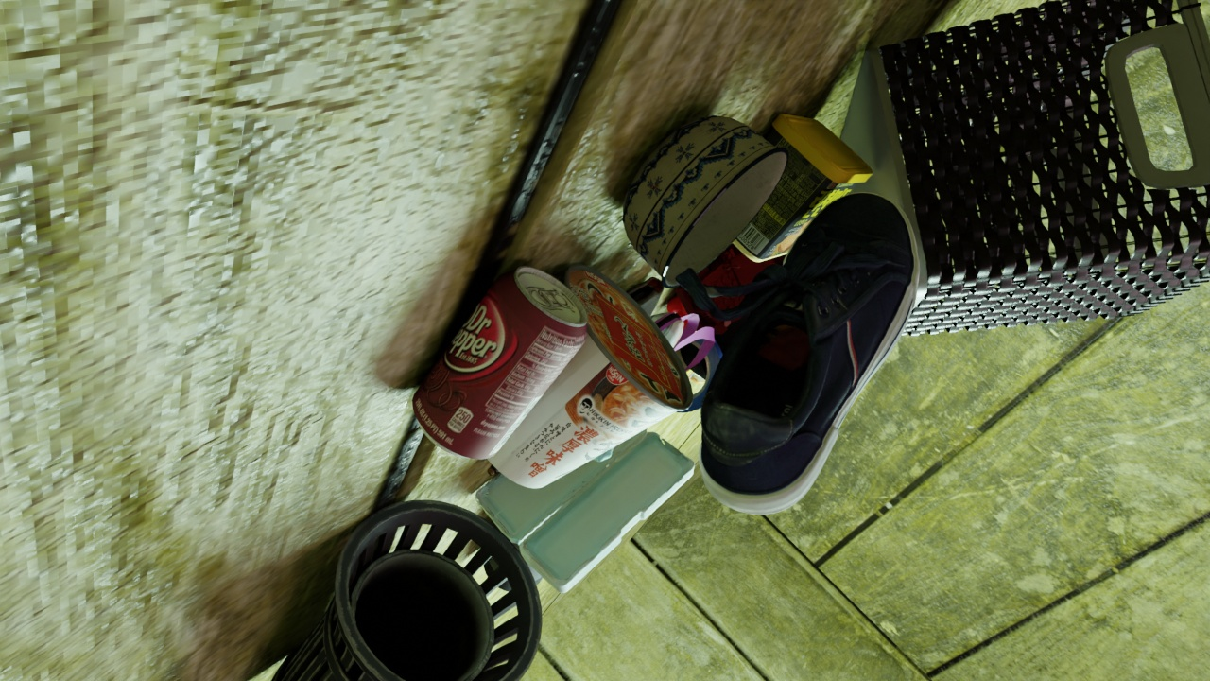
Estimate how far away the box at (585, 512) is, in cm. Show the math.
Edges: (532, 573), (674, 446)
True span ≈ 19.5 cm
Span in pixels = sqrt((674 - 532)^2 + (573 - 446)^2) = 191 px
Focal length ≈ 870 px
Distance from the camera = focal length * true span / span in pixels = 870 * 19.5 / 191 = 88.8 cm
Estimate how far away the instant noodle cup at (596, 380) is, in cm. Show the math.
Edges: (609, 280), (523, 487)
True span ≈ 15.6 cm
Span in pixels = sqrt((609 - 523)^2 + (487 - 280)^2) = 224 px
Distance from the camera = focal length * true span / span in pixels = 870 * 15.6 / 224 = 60.6 cm
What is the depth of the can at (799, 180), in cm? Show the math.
Edges: (836, 134), (734, 245)
True span ≈ 12.9 cm
Span in pixels = sqrt((836 - 734)^2 + (245 - 134)^2) = 151 px
Distance from the camera = focal length * true span / span in pixels = 870 * 12.9 / 151 = 74.3 cm
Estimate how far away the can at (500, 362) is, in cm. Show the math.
Edges: (562, 282), (436, 443)
True span ≈ 12.3 cm
Span in pixels = sqrt((562 - 436)^2 + (443 - 282)^2) = 204 px
Distance from the camera = focal length * true span / span in pixels = 870 * 12.3 / 204 = 52.5 cm
